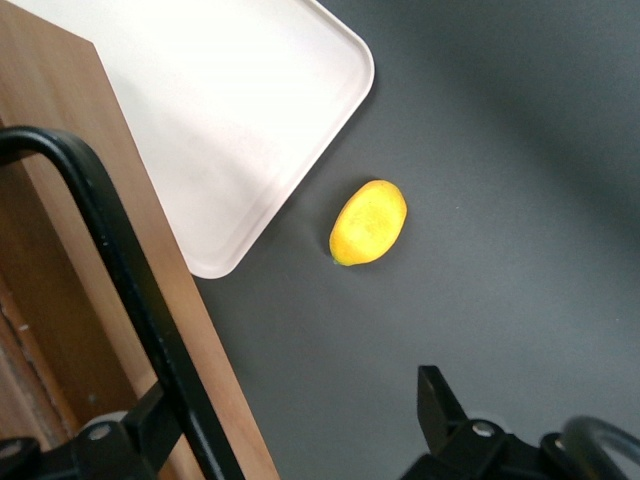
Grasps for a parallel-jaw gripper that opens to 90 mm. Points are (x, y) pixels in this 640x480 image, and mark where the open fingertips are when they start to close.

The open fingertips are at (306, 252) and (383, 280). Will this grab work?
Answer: No

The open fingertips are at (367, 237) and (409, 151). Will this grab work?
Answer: No

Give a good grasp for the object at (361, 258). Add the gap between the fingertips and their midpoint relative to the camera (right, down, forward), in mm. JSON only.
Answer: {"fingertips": [[330, 205], [400, 242]], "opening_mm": 75, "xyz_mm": [39, -16, 363]}

